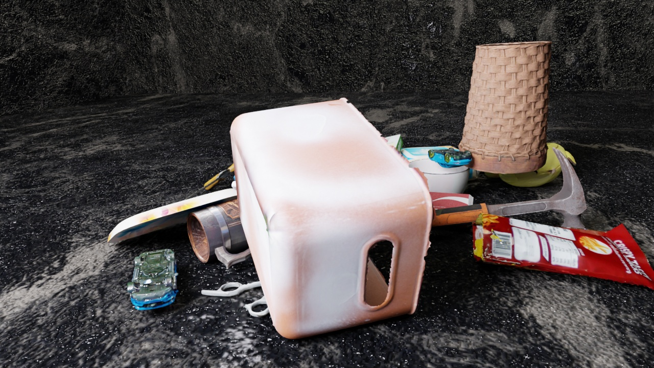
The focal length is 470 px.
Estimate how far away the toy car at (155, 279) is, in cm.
57.4
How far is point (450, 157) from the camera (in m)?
0.830
